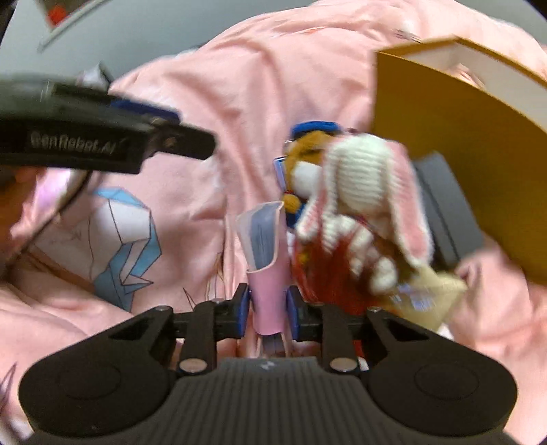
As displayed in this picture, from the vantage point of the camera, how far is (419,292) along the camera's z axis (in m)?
0.148

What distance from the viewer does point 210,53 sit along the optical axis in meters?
0.249

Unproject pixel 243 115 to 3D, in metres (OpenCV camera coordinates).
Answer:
(-0.025, -0.109, 0.227)

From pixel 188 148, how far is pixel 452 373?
0.508 ft

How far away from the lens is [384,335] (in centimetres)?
6.6

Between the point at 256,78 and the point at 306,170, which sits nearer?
the point at 306,170

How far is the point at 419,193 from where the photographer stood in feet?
0.496

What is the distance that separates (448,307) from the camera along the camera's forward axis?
13.7cm

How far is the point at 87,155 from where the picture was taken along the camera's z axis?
74 millimetres

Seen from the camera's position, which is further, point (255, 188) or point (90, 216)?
point (255, 188)

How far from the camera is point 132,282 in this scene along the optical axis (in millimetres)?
164

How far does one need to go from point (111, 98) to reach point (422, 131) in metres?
0.246

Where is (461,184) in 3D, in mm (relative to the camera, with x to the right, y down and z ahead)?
(167, -40, 175)

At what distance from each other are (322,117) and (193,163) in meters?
0.141

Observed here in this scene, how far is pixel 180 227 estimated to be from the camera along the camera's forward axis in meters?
0.189

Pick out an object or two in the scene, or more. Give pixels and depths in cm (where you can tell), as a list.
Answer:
- clear grey-blue pocket [265,250]
- flat dark grey box [441,212]: 14.3 cm
- blue cap [314,128]: 20.9 cm
- crumpled gold packet [434,298]: 14.2 cm
- white-and-pink crocheted rabbit [362,192]: 15.6 cm

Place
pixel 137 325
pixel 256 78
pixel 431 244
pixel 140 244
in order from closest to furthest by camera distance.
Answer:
pixel 137 325 < pixel 431 244 < pixel 140 244 < pixel 256 78

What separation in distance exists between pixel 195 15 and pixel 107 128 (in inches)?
54.79
